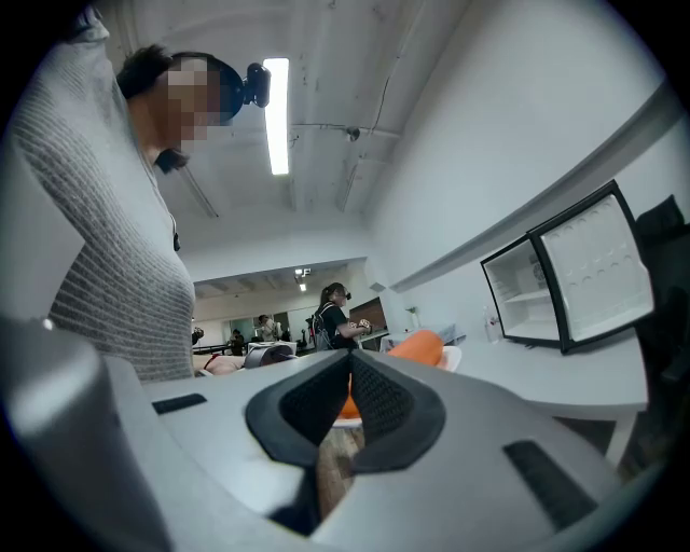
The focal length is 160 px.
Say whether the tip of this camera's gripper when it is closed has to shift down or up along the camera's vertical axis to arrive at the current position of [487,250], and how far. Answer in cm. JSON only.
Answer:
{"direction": "up", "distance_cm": 24.5}

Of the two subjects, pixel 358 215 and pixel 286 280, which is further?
pixel 286 280

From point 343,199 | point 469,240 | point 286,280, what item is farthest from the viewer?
point 286,280

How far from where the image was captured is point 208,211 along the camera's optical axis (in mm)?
2243

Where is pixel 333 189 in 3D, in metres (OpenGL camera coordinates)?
(-0.248, 1.454, -2.631)

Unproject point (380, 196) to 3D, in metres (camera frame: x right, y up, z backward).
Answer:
(0.503, 1.202, -2.399)

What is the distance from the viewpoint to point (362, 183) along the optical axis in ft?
7.92

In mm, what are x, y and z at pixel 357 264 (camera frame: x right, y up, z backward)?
(207, 188, -3566)

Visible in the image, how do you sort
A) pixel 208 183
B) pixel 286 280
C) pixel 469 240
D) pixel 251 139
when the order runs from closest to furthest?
pixel 469 240, pixel 251 139, pixel 208 183, pixel 286 280

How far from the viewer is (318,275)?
499.1 cm

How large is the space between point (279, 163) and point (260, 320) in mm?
3974

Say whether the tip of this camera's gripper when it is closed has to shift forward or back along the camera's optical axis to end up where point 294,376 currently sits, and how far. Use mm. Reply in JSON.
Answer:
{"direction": "back", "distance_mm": 37}

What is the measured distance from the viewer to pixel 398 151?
5.726 feet

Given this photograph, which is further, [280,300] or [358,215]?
[280,300]

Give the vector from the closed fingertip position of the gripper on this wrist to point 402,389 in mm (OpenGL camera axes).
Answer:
(31, 1, 45)

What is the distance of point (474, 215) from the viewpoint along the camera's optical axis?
3.555 ft

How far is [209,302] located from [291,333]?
290.8 centimetres

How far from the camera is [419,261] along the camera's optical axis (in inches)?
73.22

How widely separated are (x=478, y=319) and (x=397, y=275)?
1266mm

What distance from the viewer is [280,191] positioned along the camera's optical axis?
2.40 m

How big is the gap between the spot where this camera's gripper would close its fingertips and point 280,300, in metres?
5.20

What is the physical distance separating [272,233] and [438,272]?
2553mm

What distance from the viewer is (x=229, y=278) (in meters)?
2.32

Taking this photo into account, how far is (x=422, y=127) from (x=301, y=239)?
230.3 cm

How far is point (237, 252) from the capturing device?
2365 millimetres

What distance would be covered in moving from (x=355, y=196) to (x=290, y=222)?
121.5 cm

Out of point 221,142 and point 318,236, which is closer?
point 221,142
